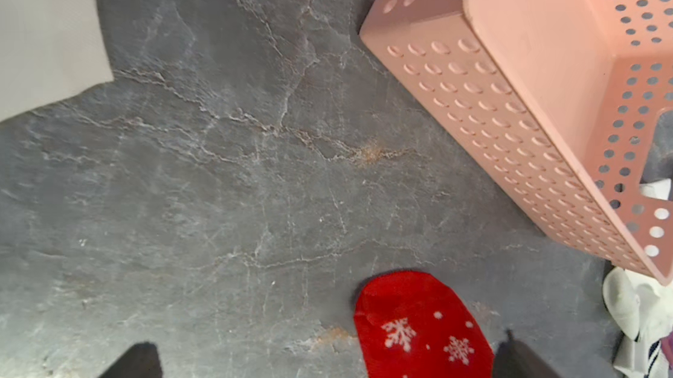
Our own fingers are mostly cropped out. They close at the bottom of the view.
Q1. Is the target, the pink basket @ (545, 26), left or right of where the fingers are? Format: JSON
A1. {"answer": "right"}

Q2. How far off is the pink basket @ (545, 26) from whoever took this picture, in m? Round it. Format: JSON
A2. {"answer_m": 0.33}

